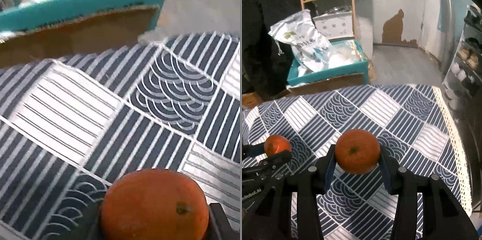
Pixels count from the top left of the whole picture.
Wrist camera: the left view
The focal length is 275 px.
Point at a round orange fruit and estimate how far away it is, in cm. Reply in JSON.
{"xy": [154, 219], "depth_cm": 9.2}
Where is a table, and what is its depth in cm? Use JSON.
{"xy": [109, 114], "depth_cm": 24.2}
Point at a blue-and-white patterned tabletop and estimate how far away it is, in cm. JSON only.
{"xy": [20, 140], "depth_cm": 21.2}
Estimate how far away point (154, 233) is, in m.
0.092
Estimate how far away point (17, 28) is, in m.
0.338
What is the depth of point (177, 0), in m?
1.016
